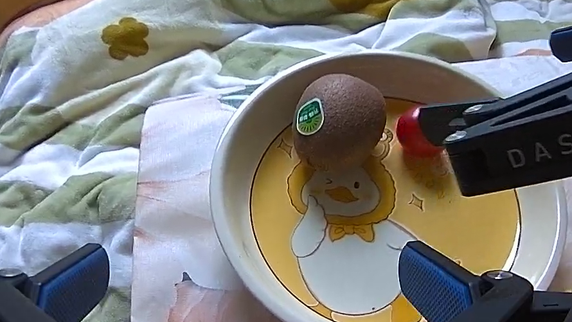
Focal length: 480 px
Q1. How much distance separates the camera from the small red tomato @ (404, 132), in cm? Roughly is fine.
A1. About 26 centimetres.

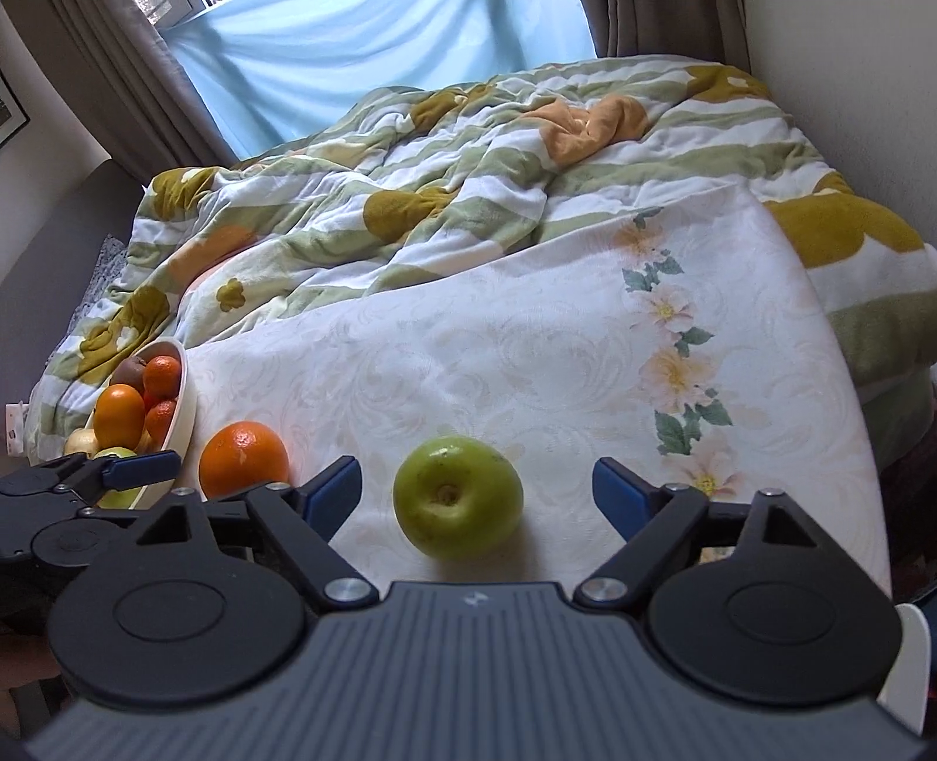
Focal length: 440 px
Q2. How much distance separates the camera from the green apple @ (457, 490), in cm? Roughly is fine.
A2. About 15 centimetres.

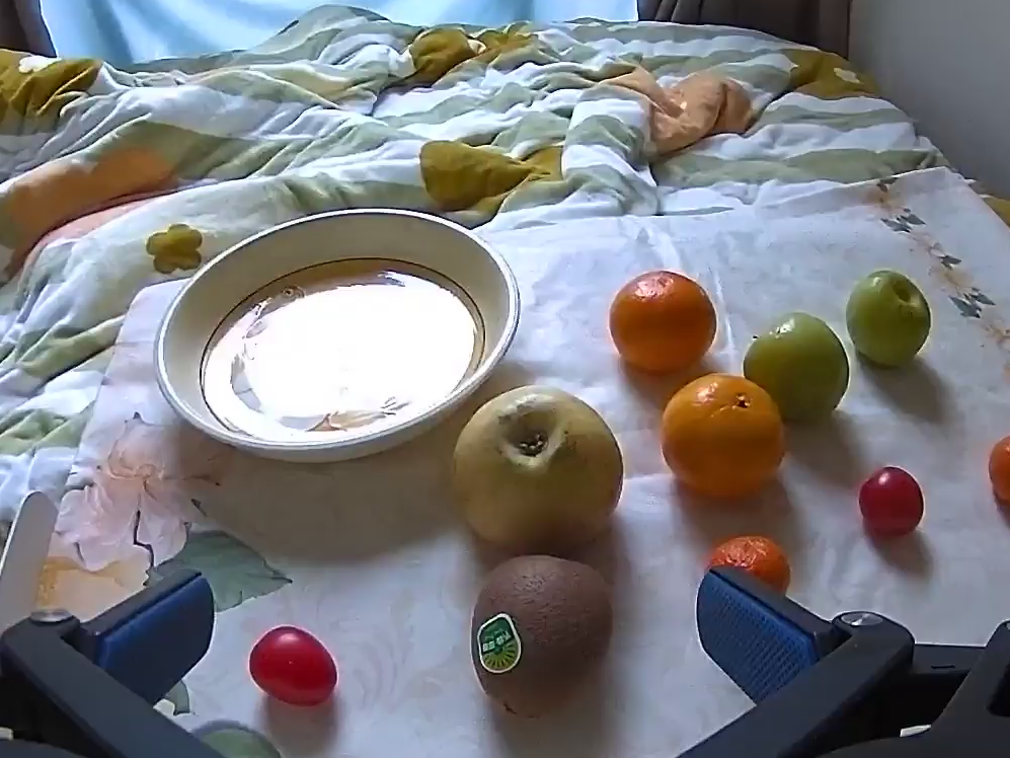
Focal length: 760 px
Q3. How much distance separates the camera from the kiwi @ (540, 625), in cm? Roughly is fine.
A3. About 25 centimetres.

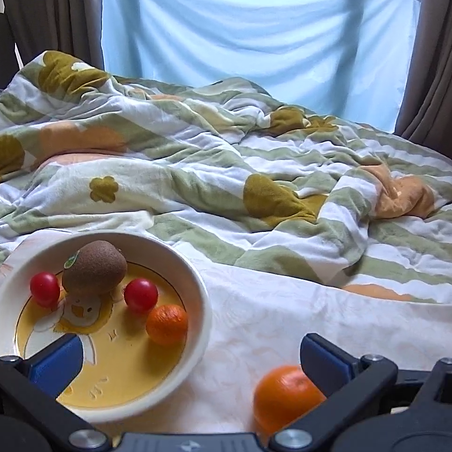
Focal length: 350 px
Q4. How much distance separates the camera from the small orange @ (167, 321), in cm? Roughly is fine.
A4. About 27 centimetres.

